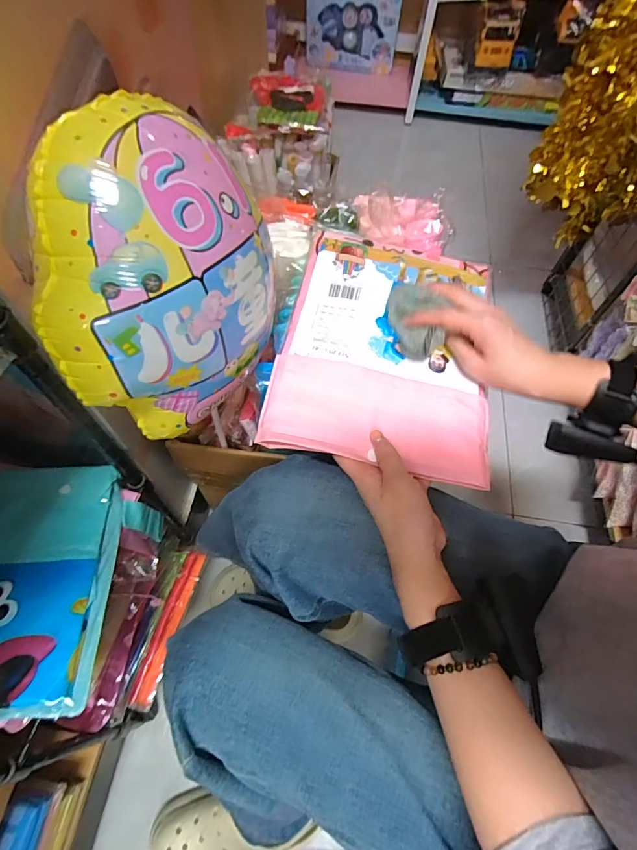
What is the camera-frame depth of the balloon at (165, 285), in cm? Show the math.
Edge pixels: (150, 96), (150, 440)
Real span parallel to the image plane ≈ 26.1 cm
Span in pixels = 440 - 96 = 344 px
Focal length ≈ 420 px
Distance from the camera = focal length · real span / span in pixels = 420 · 26.1 / 344 = 31.9 cm
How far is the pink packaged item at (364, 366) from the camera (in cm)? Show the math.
Edge pixels: (259, 417), (489, 465)
Real span parallel to the image plane ≈ 23.8 cm
Span in pixels = √((489 - 259)² + (465 - 417)²) = 235 px
Distance from the camera = focal length · real span / span in pixels = 420 · 23.8 / 235 = 42.5 cm
